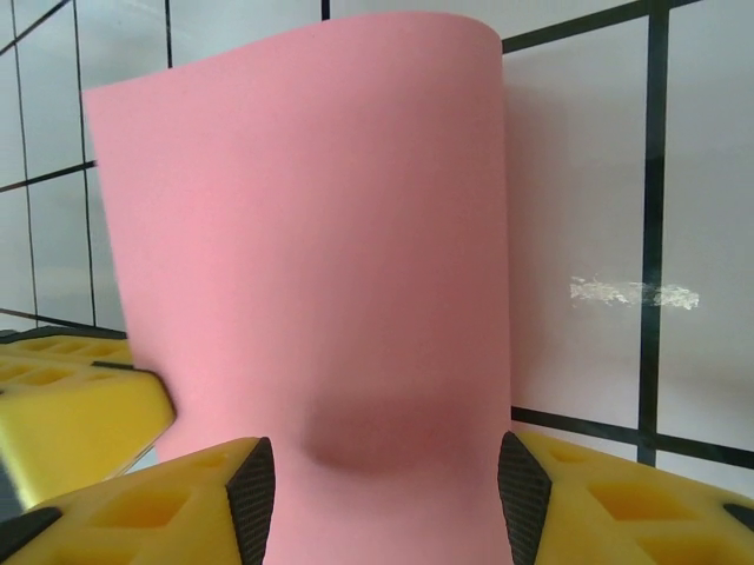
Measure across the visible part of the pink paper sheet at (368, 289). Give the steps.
Physical span: about 9.7 cm
Endpoints: (123, 296), (507, 286)
Span in the image = sqrt((507 - 123)^2 + (296 - 286)^2) = 384 px
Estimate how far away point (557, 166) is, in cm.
11.8
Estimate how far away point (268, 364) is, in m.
0.105
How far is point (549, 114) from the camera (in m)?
0.118
